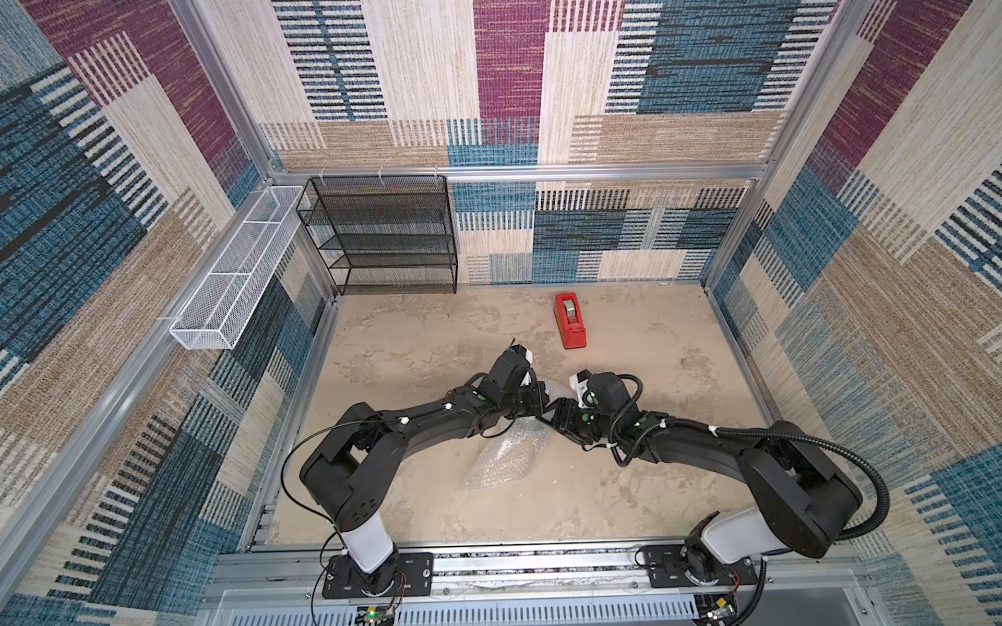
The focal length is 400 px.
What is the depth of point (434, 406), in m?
0.596
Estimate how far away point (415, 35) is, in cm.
74.2
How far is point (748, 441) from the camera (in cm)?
50.2
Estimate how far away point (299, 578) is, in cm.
76.3
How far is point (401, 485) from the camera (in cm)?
85.7
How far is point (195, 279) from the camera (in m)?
0.711
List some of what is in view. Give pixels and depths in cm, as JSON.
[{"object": "aluminium mounting rail", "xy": [608, 576], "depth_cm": 75.1}, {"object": "white wire mesh basket", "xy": [218, 310], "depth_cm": 72.2}, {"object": "black wire mesh shelf", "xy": [380, 235], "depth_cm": 112.1}, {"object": "red tape dispenser", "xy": [566, 307], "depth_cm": 108.0}]
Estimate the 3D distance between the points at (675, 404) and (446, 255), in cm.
73.6
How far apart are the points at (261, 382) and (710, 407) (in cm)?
107.4
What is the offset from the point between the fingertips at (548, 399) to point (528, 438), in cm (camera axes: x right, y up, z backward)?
-4.7, -7.6, 4.3
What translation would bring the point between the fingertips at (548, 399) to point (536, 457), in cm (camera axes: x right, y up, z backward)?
-3.0, -12.0, 3.3
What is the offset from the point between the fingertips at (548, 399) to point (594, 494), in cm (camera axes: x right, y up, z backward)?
9.3, -19.4, 4.9
